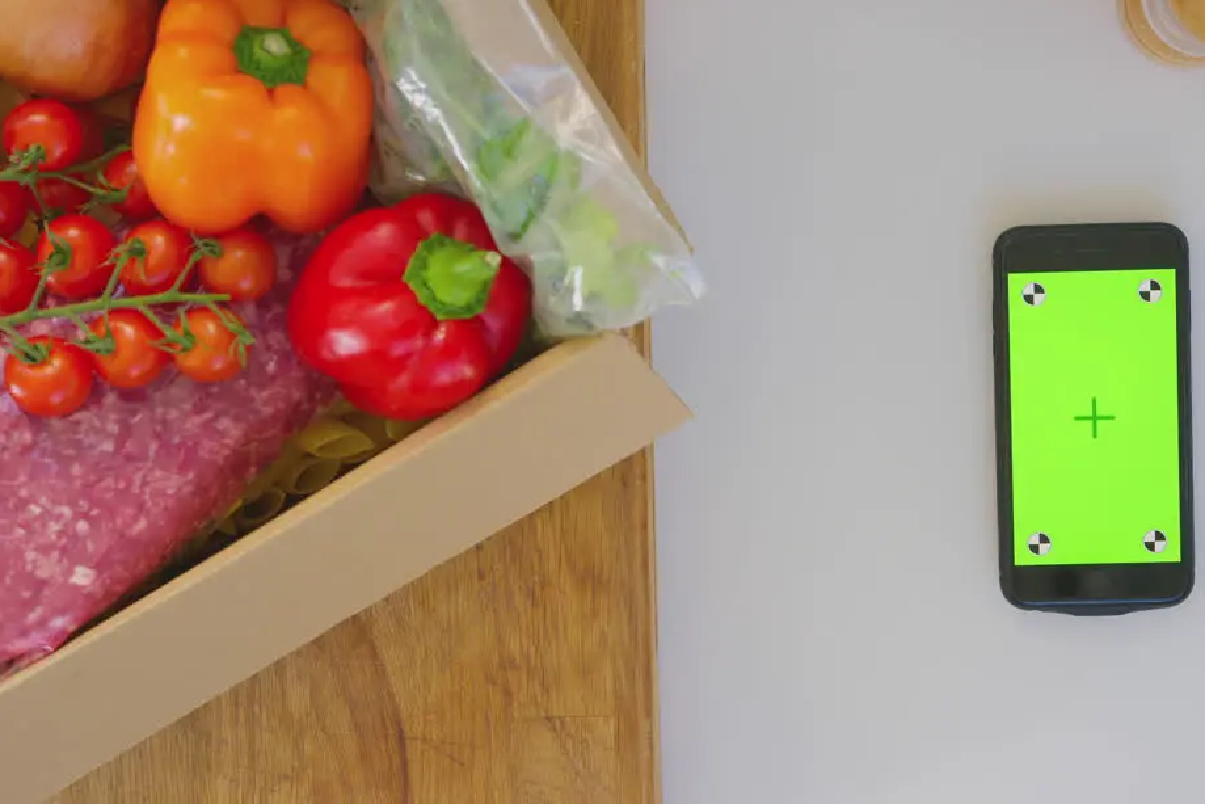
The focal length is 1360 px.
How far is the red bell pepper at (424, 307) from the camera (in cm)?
58.1
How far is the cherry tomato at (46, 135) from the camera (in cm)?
59.1
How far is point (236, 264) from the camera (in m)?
0.60
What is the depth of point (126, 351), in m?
0.58
